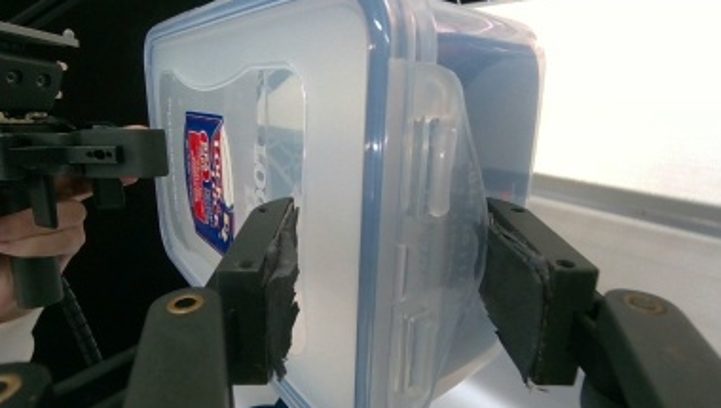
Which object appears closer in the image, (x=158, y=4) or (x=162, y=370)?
(x=162, y=370)

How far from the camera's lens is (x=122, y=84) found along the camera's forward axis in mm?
1037

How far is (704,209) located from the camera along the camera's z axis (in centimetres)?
31.9

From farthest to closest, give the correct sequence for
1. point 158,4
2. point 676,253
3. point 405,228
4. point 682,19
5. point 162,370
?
point 158,4, point 682,19, point 676,253, point 405,228, point 162,370

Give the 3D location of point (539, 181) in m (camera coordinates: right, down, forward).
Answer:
(0.177, -0.022, 0.410)

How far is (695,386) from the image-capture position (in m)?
0.053

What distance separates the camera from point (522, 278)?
3.32 inches

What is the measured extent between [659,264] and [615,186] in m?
0.085

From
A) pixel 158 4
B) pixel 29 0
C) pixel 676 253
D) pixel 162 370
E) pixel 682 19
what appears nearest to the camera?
pixel 162 370

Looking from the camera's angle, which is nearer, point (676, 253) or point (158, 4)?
point (676, 253)

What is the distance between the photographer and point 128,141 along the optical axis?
19.0cm

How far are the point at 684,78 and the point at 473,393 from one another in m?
0.336

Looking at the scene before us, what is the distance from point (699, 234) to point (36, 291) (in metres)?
0.454

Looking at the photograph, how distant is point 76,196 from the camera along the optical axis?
259 mm

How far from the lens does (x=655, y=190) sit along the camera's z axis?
1.135ft

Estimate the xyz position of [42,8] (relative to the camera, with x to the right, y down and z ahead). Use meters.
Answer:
(-0.675, -0.415, 0.856)

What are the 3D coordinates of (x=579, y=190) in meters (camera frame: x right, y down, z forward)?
(0.200, -0.012, 0.380)

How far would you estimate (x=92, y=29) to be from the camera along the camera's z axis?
943 mm

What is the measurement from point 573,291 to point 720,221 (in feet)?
1.068

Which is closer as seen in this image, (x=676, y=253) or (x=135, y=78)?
(x=676, y=253)

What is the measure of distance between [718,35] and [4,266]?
569 millimetres

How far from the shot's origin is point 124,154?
193 millimetres

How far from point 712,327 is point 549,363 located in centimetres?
27.2
